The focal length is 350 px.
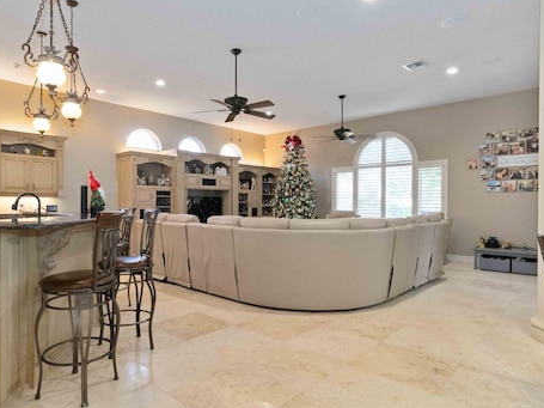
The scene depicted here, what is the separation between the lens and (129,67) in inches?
215

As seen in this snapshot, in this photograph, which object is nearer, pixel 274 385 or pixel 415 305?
pixel 274 385

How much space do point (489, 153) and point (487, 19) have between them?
367 centimetres

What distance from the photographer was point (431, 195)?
8158 millimetres

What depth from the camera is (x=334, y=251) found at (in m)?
3.94

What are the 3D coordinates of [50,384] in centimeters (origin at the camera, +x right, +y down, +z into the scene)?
(-151, 123, 221)

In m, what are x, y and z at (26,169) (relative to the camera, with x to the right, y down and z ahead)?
(-4.29, -0.61, 5.75)

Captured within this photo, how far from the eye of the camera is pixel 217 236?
14.1 feet

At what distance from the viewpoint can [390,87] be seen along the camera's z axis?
6.85m

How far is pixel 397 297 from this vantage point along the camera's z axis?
15.5ft

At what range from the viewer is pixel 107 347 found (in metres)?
2.83

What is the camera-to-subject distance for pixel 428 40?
4.92m

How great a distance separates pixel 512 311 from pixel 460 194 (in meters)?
3.99

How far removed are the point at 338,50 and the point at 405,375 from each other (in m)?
4.22

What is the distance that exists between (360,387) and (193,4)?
12.9ft

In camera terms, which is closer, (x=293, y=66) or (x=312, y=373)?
(x=312, y=373)

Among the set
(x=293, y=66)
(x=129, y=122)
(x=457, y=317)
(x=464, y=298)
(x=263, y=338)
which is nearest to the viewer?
(x=263, y=338)

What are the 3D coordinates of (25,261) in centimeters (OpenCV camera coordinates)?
(-162, 38, 214)

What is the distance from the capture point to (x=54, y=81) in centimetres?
282

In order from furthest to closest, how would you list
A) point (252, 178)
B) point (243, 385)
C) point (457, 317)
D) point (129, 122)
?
point (252, 178)
point (129, 122)
point (457, 317)
point (243, 385)

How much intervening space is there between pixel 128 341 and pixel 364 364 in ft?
6.50

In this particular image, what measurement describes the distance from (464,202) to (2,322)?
8046 mm

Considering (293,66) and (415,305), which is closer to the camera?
(415,305)
